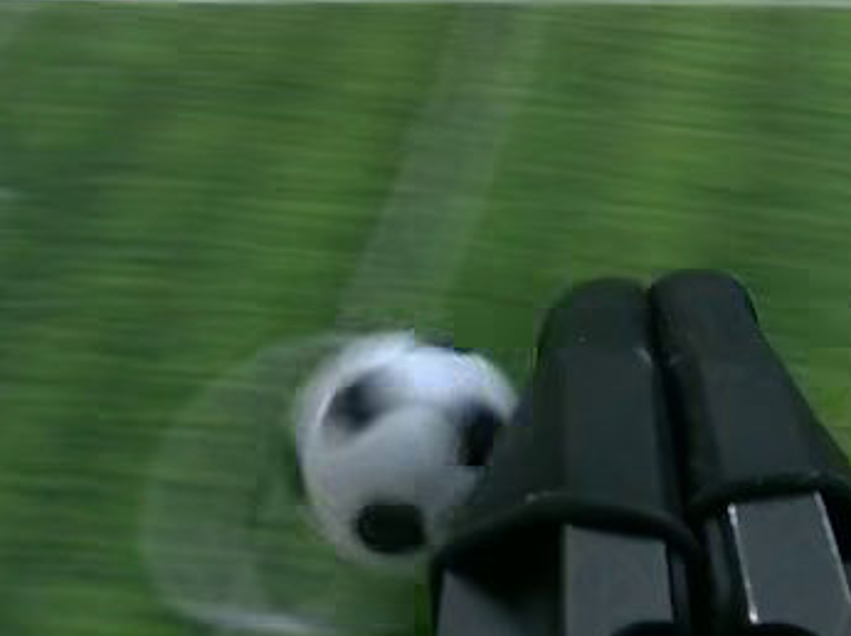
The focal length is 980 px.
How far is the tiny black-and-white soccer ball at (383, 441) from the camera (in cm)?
10.2
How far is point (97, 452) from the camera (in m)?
0.116
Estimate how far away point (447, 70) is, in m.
0.149
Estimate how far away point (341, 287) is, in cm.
12.6
